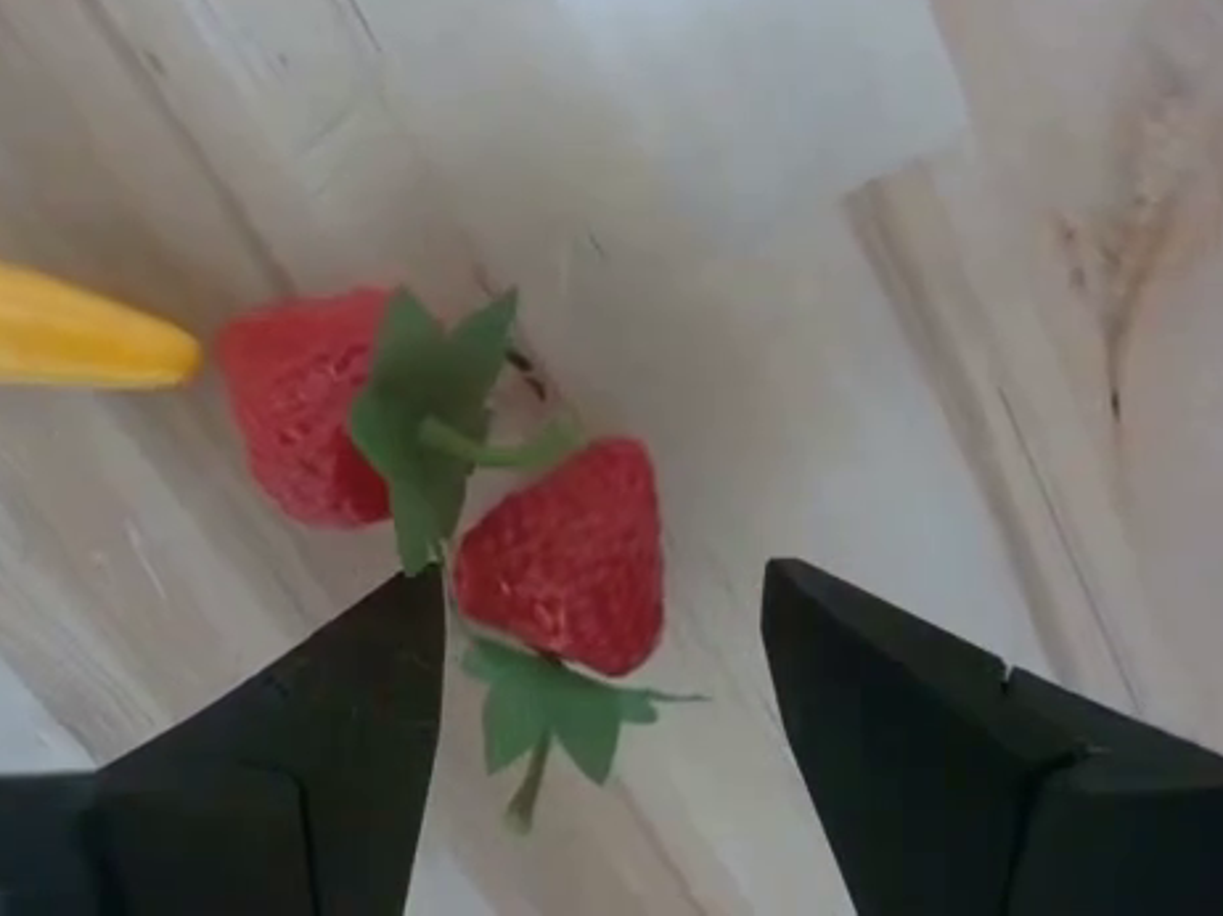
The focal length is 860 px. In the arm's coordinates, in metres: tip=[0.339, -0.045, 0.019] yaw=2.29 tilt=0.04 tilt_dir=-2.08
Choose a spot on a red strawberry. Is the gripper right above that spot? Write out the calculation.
Red strawberry: pixel (295, 350)
Where the gripper would land: (601, 566)
Gap right in the picture ~ -0.039 m
Gap up in the picture ~ 0.030 m
Picture right, in the arm's axes = (cos(yaw), sin(yaw)) = (cos(2.29), sin(2.29)) = (-0.659, 0.752)
Picture up, in the arm's axes = (-sin(yaw), cos(yaw)) = (-0.752, -0.659)
Move = gap right * picture right + gap up * picture up = -0.039 * (-0.659, 0.752) + 0.030 * (-0.752, -0.659) = (0.003, -0.049) m
Goal = tip + move = (0.339, -0.045) + (0.003, -0.049) = (0.342, -0.094) m
Length of the move = sqrt(0.003**2 + (-0.049)**2) = 0.049 m
Lined up (within 0.02 m)? 0.049 >= 0.02, so no
